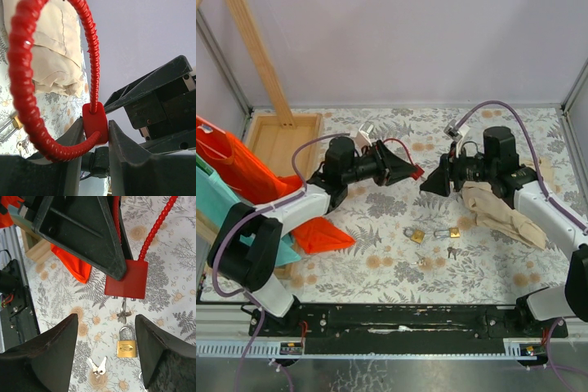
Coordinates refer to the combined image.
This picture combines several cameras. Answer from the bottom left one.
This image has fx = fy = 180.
Query: Would the gripper have to move left or right to meet the lock at (126, 279)?
Result: right
Query: How far past the fingertips, in the pointing direction, is the lock at (126, 279)?
Result: about 18 mm
